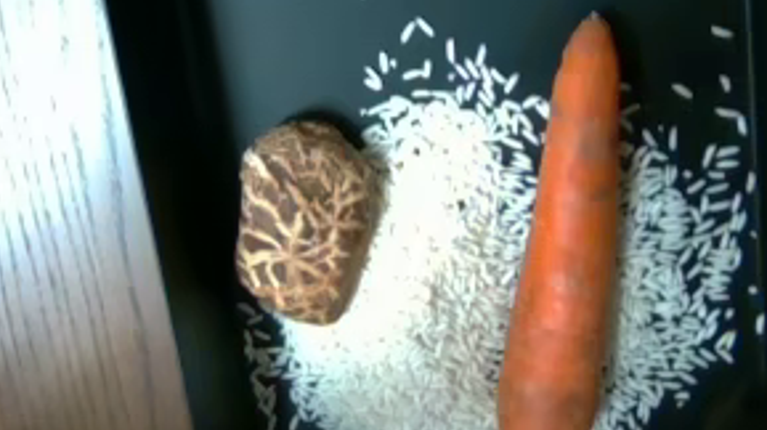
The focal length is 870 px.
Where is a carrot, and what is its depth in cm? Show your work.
Position in the image: (558, 322)
Edge pixels: (530, 238), (614, 253)
Size in pixels = sqrt((614 - 530)^2 + (253 - 238)^2) = 85 px
True size: about 2.4 cm
Distance from the camera = focal length * true size / size in pixels = 870 * 2.4 / 85 = 24.6 cm
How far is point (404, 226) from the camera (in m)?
0.271
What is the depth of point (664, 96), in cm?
25.4
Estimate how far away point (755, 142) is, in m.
0.255
